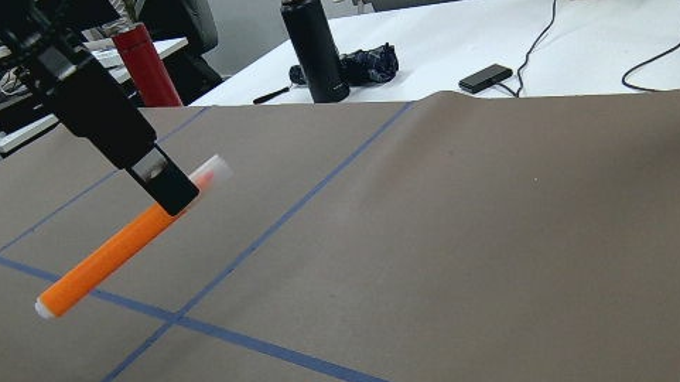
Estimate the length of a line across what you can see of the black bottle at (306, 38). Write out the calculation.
Physical size ≈ 6.8 cm
Edge pixels: (293, 43), (330, 31)
Size in pixels = √((330 - 293)² + (43 - 31)²) = 39 px
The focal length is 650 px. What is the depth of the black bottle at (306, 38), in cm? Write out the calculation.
Distance = focal length · physical size / size in pixels = 650 · 6.8 / 39 = 113.3 cm
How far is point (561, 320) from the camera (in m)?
0.418
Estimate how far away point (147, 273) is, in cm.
65.6
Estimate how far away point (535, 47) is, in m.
1.092
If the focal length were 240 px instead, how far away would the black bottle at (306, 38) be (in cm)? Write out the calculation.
Distance = focal length · physical size / size in pixels = 240 · 6.8 / 39 = 41.8 cm
